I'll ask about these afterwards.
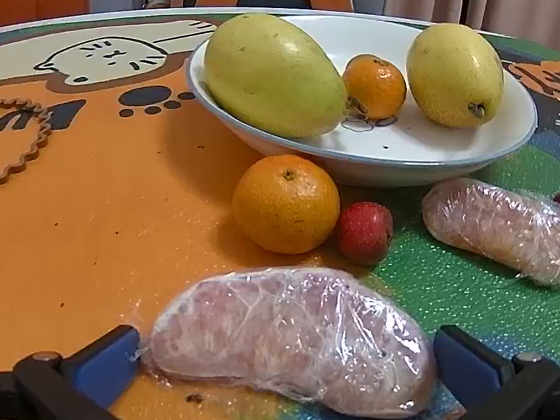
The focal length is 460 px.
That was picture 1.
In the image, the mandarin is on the right.
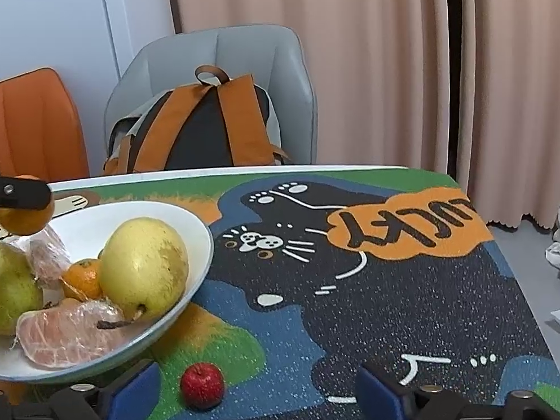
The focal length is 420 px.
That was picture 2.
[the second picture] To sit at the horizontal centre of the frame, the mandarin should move right.
